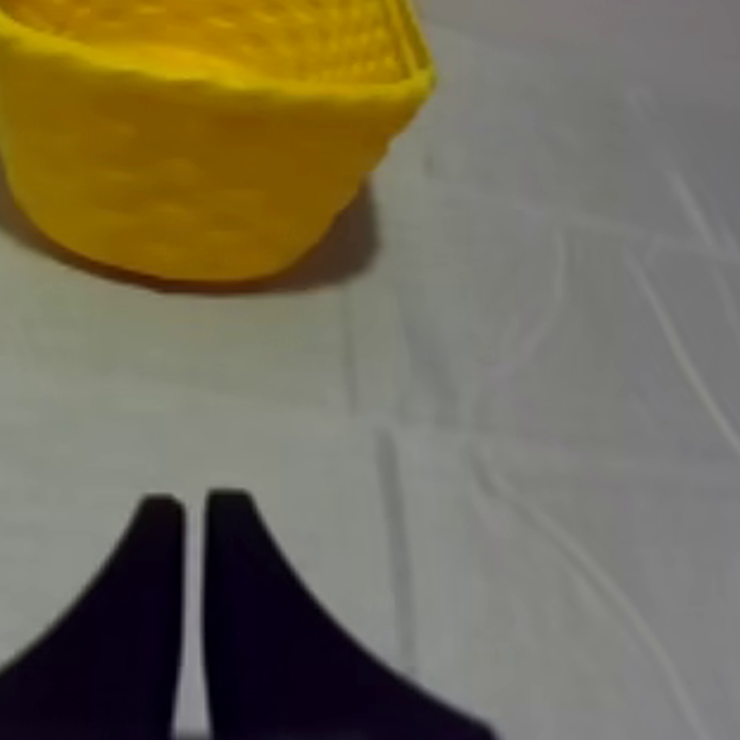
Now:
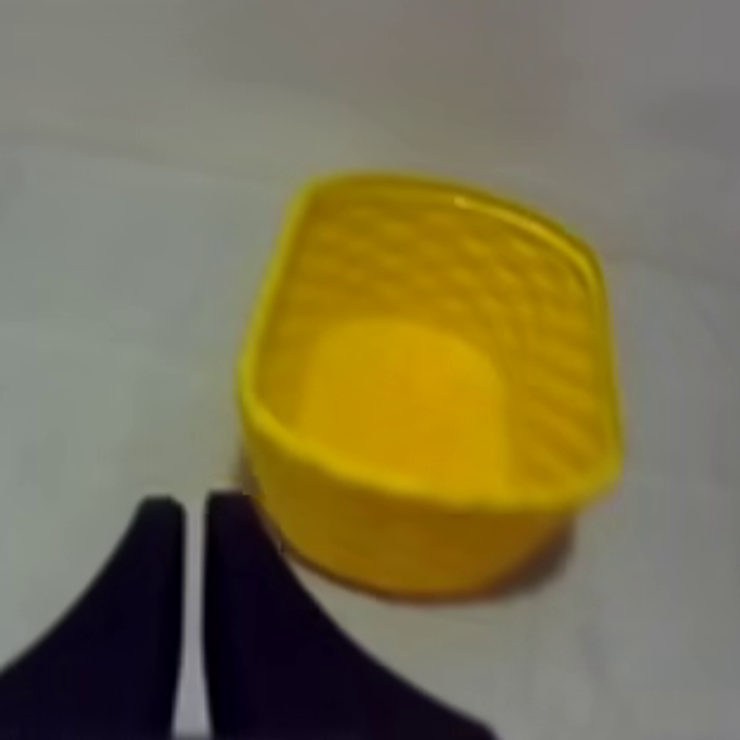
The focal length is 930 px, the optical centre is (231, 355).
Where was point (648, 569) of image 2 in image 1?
[472, 271]
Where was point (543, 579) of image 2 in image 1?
[350, 274]
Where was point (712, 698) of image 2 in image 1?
[576, 399]
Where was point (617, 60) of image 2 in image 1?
out of view
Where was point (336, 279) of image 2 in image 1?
out of view
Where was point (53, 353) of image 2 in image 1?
out of view
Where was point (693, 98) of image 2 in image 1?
out of view
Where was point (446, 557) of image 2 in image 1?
[231, 203]
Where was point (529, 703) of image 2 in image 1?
[356, 398]
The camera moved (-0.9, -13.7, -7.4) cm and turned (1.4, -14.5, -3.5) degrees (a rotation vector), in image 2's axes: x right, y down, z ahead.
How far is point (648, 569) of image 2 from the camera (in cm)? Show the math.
Same point in image 1: (472, 271)
Lens distortion: too large to triangulate
Depth by eye ≈ 46.4 cm
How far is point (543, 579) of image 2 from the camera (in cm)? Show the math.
Same point in image 1: (350, 274)
Lens distortion: too large to triangulate
Depth by eye ≈ 45.8 cm
